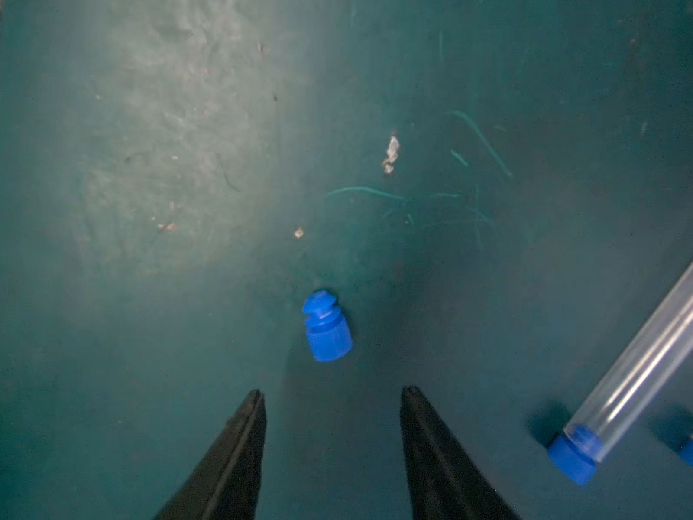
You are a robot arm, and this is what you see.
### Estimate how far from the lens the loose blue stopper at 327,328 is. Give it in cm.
~10.9 cm

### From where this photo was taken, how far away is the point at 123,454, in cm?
~11.8 cm

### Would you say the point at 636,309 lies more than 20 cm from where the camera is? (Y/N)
N

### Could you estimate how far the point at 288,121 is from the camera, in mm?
~96 mm

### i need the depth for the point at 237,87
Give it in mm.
~91 mm

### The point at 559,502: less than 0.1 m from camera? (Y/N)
N

